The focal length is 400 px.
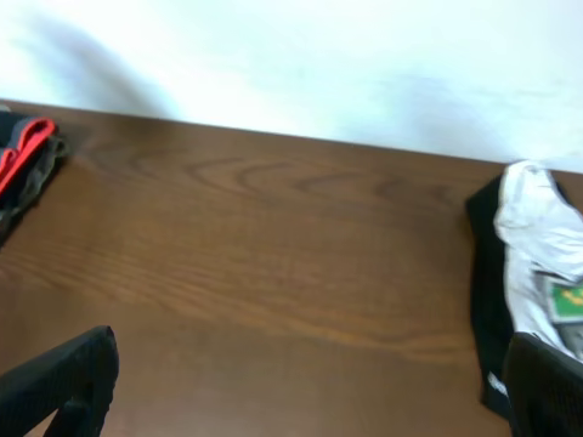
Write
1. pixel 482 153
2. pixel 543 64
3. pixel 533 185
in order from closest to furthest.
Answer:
1. pixel 543 64
2. pixel 533 185
3. pixel 482 153

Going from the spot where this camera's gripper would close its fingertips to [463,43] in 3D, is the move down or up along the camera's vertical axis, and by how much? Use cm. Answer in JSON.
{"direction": "up", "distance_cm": 26.0}

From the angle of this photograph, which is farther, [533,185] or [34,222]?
[34,222]

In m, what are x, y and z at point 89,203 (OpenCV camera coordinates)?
(-0.344, -0.026, 0.687)

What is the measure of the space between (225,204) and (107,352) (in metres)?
0.58

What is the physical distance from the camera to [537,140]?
602mm

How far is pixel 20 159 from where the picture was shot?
2.107 ft

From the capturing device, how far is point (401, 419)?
482 millimetres

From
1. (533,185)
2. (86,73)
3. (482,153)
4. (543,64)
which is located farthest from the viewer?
(86,73)

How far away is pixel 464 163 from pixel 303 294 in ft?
1.19

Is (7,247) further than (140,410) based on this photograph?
Yes

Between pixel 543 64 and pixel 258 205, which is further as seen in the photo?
pixel 258 205

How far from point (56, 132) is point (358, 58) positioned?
1.850 ft

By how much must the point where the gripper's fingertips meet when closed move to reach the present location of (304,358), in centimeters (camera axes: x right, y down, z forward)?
(1.3, 15.4, 43.5)

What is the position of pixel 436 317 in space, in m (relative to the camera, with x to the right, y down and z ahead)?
(0.204, 0.138, 0.541)

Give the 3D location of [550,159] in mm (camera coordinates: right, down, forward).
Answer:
(432, -98, 630)

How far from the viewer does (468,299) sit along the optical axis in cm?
55.0

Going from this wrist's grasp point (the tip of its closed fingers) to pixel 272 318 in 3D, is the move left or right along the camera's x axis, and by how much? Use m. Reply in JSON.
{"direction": "left", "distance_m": 0.030}

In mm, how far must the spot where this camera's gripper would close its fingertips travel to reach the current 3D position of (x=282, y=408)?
456

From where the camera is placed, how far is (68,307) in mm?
594

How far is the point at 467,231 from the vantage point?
0.60 m

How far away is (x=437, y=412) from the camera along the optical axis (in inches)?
18.97

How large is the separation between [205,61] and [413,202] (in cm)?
40.0

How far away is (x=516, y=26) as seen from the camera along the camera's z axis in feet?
1.50

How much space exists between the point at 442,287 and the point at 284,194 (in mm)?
288

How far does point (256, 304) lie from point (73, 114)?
55.6cm

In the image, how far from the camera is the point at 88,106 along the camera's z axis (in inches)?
31.07
